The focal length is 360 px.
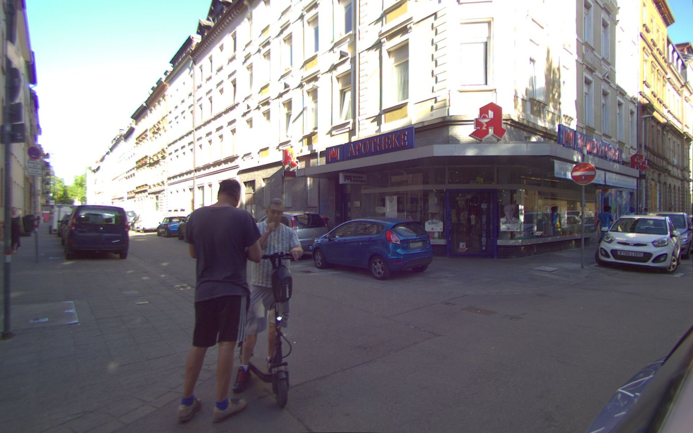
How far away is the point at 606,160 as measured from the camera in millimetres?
12426

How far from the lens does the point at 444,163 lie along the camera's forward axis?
1202 centimetres

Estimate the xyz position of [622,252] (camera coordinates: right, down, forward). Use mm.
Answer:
(7382, 1009, 9420)

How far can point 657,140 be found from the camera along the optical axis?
25206mm

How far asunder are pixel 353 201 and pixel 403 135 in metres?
4.76

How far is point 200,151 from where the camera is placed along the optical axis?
3139 centimetres

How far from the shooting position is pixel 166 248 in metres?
15.8

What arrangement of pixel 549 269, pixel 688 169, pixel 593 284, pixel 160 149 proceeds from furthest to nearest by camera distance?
pixel 160 149, pixel 688 169, pixel 549 269, pixel 593 284

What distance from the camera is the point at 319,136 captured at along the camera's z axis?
55.2 feet

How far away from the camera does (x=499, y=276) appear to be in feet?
28.1

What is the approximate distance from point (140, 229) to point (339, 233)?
1063 inches

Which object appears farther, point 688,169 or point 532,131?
point 688,169

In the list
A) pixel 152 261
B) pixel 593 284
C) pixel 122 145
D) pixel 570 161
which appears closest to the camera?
pixel 593 284

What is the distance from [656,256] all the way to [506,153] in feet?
14.8

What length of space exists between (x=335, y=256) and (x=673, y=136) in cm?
3414

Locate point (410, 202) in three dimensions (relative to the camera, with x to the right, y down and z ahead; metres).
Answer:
(2.66, -0.38, 13.92)

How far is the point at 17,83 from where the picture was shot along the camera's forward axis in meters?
4.40

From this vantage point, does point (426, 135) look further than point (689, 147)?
No

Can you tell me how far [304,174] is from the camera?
15.3 metres

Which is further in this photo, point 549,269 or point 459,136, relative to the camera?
point 459,136

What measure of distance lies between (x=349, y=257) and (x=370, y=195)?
550 centimetres

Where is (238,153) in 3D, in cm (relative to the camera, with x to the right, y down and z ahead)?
(-699, -383, 2432)

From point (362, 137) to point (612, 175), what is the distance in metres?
9.18
